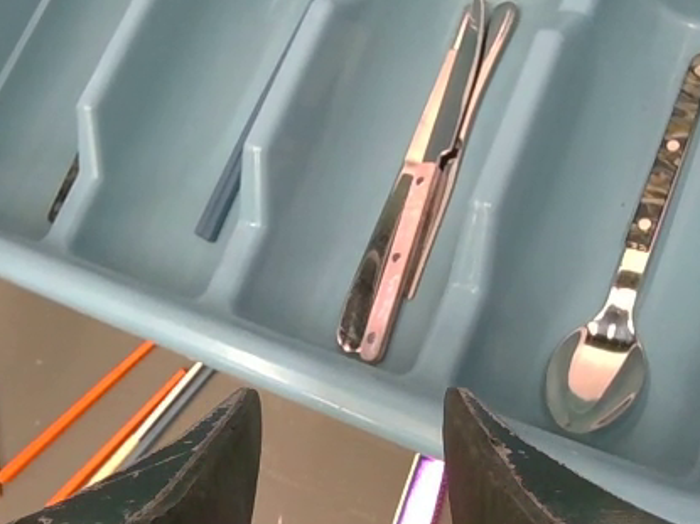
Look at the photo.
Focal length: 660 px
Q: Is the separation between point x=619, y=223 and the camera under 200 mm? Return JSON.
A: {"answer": false}
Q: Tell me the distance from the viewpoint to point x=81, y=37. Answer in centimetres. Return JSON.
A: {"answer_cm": 48.8}
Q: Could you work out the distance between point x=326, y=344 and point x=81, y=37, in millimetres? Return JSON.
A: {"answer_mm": 301}
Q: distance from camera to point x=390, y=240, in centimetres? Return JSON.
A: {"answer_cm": 36.6}
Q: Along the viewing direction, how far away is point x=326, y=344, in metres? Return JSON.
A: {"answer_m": 0.359}
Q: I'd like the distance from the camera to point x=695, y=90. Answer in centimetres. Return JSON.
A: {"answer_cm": 34.2}
